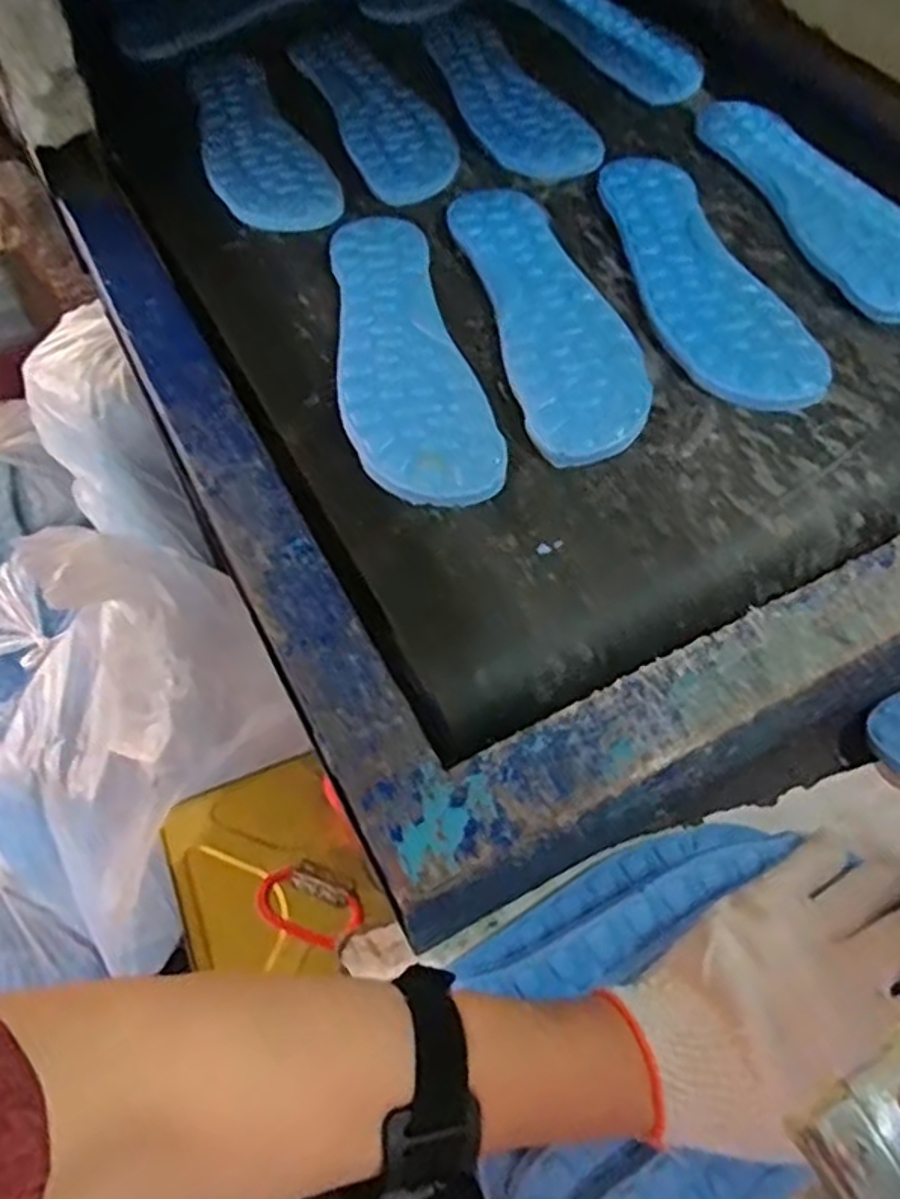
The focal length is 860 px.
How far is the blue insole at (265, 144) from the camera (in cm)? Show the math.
Endpoints: (195, 64), (310, 232)
Physical size: about 15.2 cm
Size in the image = sqrt((310 - 195)^2 + (232 - 64)^2) = 204 px
Distance from the camera = focal length * physical size / size in the image = 860 * 15.2 / 204 = 64.1 cm
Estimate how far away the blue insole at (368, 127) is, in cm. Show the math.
Endpoints: (329, 32), (434, 198)
Physical size: about 15.2 cm
Size in the image = sqrt((434 - 329)^2 + (198 - 32)^2) = 196 px
Distance from the camera = focal length * physical size / size in the image = 860 * 15.2 / 196 = 66.7 cm
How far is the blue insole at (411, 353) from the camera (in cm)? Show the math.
Endpoints: (342, 226), (453, 509)
Physical size: about 18.2 cm
Size in the image = sqrt((453 - 342)^2 + (509 - 226)^2) = 304 px
Distance from the camera = focal length * physical size / size in the image = 860 * 18.2 / 304 = 51.5 cm
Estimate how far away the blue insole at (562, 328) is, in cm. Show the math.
Endpoints: (505, 188), (610, 458)
Physical size: about 17.9 cm
Size in the image = sqrt((610 - 505)^2 + (458 - 188)^2) = 290 px
Distance from the camera = focal length * physical size / size in the image = 860 * 17.9 / 290 = 53.1 cm
